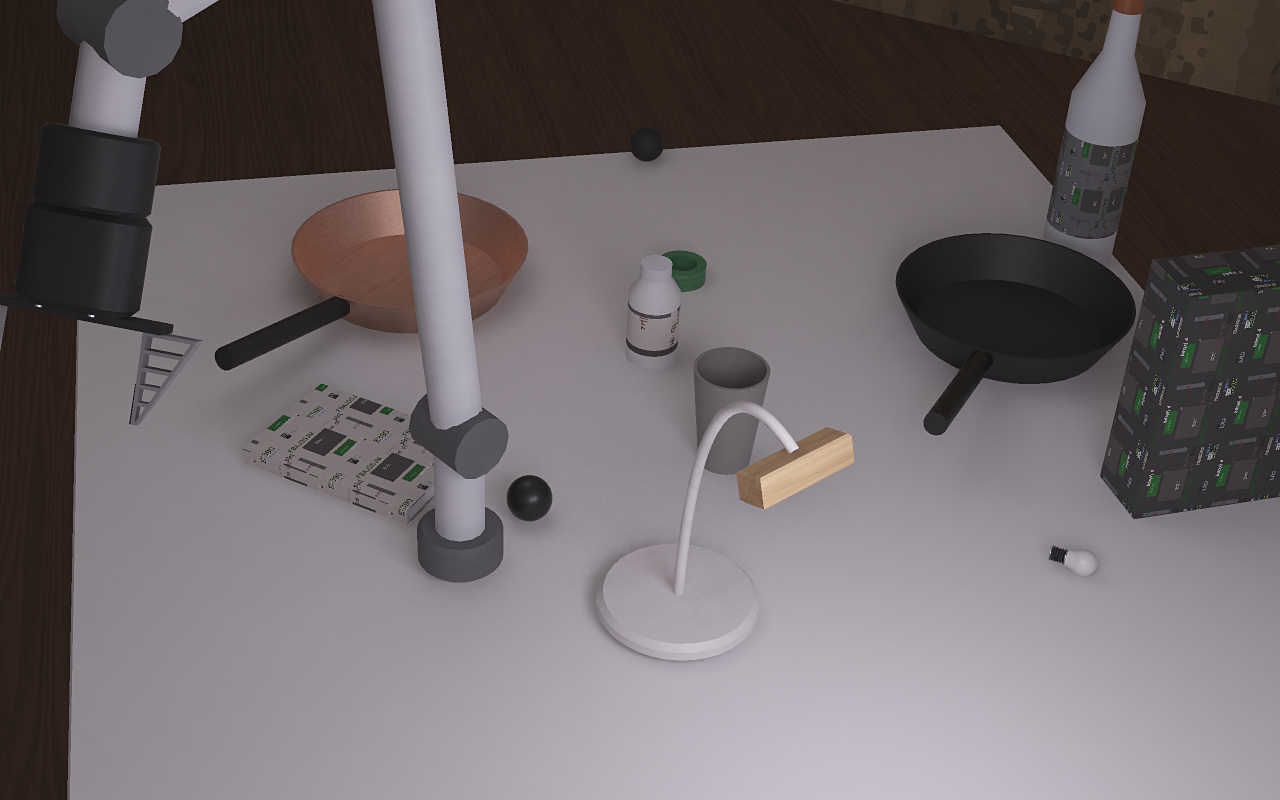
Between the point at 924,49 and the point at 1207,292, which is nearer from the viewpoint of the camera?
the point at 1207,292

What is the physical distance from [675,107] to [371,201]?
78.68 inches

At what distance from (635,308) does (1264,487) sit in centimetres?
59.7

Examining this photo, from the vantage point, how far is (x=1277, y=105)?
3991 mm

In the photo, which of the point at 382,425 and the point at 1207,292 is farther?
the point at 382,425

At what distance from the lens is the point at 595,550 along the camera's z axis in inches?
60.24

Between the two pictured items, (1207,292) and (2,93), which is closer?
(1207,292)

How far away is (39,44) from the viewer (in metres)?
3.96

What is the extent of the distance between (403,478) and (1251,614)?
726mm

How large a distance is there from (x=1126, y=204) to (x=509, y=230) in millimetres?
2029

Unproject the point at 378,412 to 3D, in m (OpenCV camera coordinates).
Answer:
(-0.239, 0.011, 1.651)

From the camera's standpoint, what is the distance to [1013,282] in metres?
1.91

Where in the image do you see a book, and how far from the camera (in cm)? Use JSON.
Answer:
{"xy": [349, 453], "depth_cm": 159.9}

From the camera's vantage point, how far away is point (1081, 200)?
190.2 centimetres

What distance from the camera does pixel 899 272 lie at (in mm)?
1840

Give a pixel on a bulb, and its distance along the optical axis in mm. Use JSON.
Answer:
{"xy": [1075, 560], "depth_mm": 1522}

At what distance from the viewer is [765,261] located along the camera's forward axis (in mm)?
1934

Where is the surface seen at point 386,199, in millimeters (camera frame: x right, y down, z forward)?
(-271, -214, 1931)

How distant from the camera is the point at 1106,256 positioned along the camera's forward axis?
194.9 centimetres
